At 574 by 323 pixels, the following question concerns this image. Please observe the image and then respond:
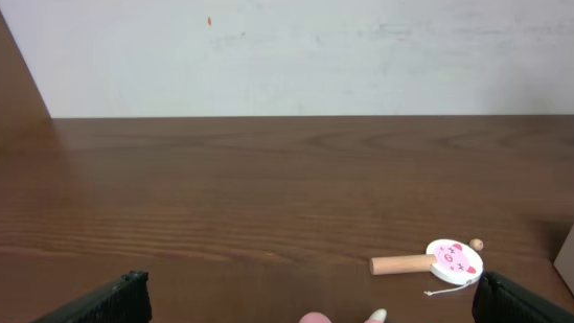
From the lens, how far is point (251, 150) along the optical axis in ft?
1.701

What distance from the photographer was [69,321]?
0.069 metres

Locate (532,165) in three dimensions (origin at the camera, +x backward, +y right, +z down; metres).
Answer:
(-0.430, 0.327, 0.005)

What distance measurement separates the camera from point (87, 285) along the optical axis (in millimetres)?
316

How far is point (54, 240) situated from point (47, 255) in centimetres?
2.3

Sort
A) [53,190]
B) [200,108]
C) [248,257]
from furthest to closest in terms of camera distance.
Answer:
[200,108]
[53,190]
[248,257]

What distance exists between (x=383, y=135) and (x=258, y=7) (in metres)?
0.278

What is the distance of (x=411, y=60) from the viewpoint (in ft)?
1.779

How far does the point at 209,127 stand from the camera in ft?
1.964

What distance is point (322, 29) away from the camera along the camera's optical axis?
538 millimetres

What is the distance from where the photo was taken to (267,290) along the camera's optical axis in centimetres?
29.7

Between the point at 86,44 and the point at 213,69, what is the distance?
222 millimetres

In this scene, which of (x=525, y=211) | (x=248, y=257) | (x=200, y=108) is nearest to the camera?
(x=248, y=257)

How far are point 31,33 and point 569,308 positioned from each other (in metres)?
0.821

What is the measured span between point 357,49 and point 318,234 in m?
0.332

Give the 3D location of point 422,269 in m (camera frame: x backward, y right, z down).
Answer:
(-0.292, 0.121, 0.096)

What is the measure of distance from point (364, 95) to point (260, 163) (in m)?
0.229

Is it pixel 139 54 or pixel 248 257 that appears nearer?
pixel 248 257

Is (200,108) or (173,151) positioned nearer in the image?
(173,151)

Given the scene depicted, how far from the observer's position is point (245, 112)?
62.6 centimetres

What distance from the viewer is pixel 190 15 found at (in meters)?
0.553

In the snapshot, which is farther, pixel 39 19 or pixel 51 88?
pixel 51 88

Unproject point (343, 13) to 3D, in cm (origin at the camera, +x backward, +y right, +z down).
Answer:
(-52.1, 8.7, -22.8)
